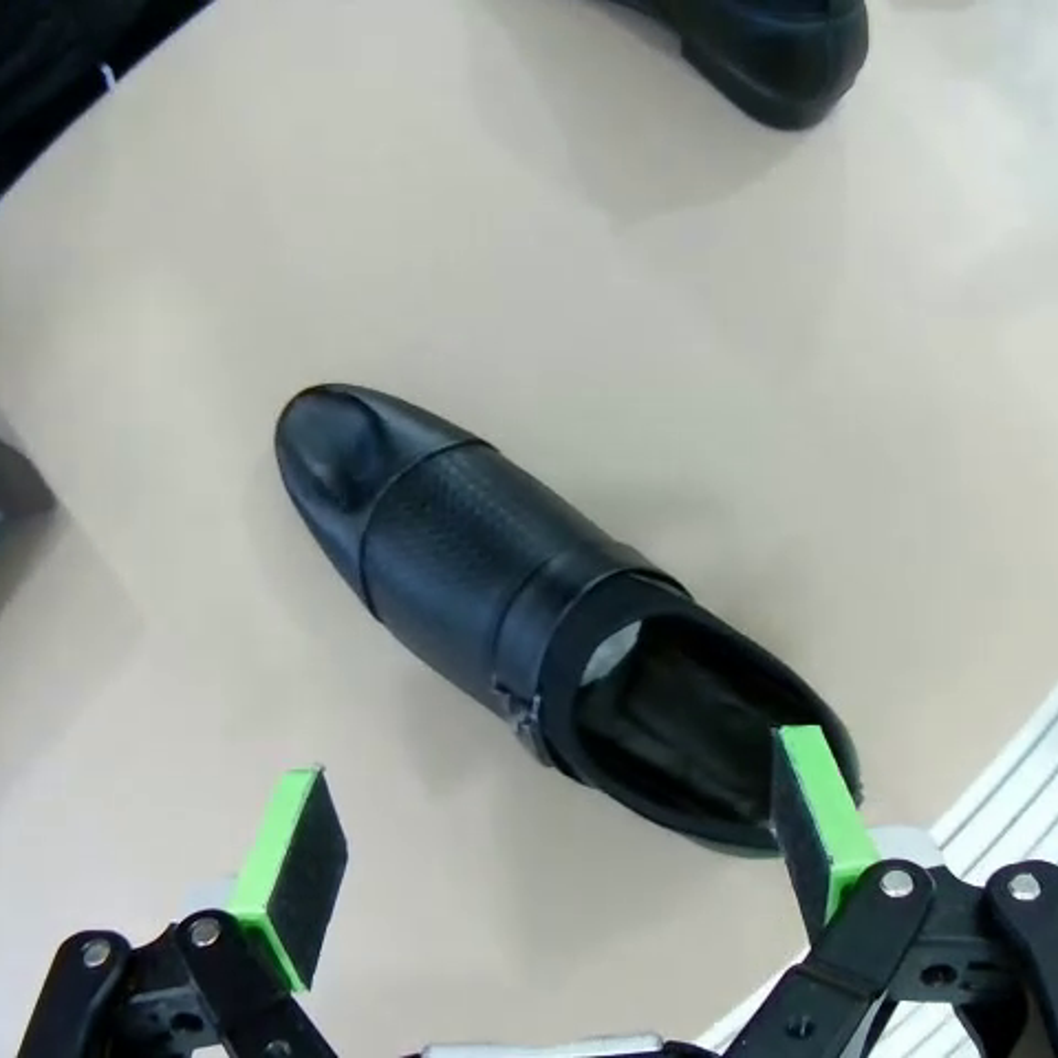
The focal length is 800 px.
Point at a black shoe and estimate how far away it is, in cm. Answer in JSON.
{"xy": [629, 688], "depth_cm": 27.2}
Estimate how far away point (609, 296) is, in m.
0.351
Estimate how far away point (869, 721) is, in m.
0.335
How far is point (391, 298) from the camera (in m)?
0.354
